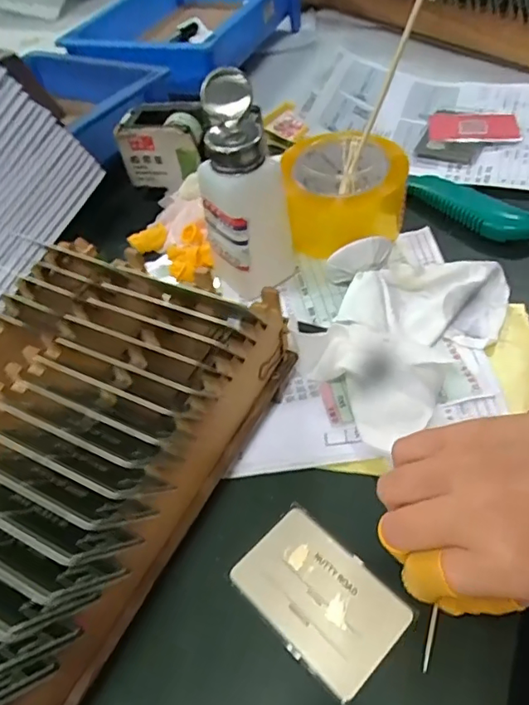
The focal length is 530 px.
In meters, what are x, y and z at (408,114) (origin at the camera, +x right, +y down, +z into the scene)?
(0.179, -0.297, 0.655)

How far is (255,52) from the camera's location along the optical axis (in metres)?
0.690

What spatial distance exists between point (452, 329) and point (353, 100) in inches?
12.72

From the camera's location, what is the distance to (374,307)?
379mm

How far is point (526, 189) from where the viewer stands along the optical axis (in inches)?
18.46

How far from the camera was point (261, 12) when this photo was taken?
664mm

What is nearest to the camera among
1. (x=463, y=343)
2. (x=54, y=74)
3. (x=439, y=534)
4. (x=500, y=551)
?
(x=500, y=551)

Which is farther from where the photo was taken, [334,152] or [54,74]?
[54,74]

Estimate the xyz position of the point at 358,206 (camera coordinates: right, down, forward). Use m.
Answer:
(0.077, -0.119, 0.429)

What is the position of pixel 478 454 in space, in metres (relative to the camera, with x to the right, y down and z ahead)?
(0.092, 0.044, 0.227)

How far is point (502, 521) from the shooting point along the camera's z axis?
8.18 inches

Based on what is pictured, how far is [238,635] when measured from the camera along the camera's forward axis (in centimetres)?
27.0

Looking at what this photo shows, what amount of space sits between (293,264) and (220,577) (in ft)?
0.836

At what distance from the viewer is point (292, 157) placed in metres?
0.404

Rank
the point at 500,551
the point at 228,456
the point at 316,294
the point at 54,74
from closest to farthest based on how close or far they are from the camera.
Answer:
1. the point at 500,551
2. the point at 228,456
3. the point at 316,294
4. the point at 54,74

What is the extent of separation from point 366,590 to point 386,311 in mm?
189

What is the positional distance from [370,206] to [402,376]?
0.172 meters

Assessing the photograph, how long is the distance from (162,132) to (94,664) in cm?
41.1

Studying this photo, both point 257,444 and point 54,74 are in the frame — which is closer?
point 257,444

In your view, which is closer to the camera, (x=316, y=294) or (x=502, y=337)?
(x=502, y=337)

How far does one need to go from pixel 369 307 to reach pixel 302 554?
17.8cm

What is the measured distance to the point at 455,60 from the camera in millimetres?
652

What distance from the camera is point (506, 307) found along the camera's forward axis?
391mm
